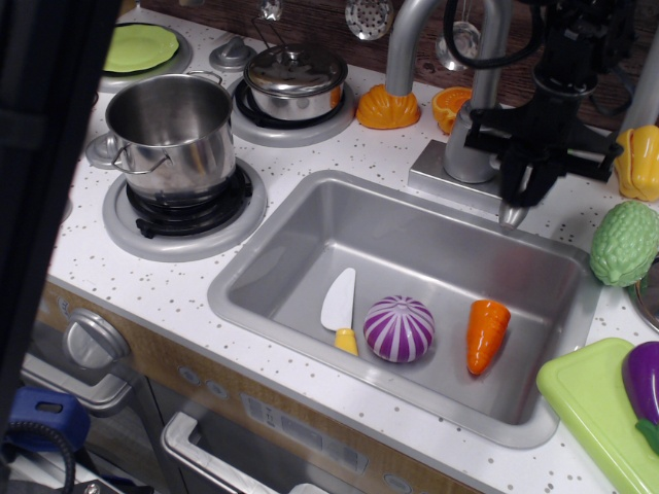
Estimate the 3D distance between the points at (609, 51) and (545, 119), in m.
0.062
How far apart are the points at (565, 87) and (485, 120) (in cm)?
6.3
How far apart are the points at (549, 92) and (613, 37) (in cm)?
4.8
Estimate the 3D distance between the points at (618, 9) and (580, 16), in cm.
3.8
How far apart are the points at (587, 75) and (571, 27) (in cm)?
3.2
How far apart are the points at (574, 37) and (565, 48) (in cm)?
0.9
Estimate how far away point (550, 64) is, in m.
0.384
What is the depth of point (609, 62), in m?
0.367
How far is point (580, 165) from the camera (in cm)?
43.4
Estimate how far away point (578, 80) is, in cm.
37.6
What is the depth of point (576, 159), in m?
0.434
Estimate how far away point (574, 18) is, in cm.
37.0
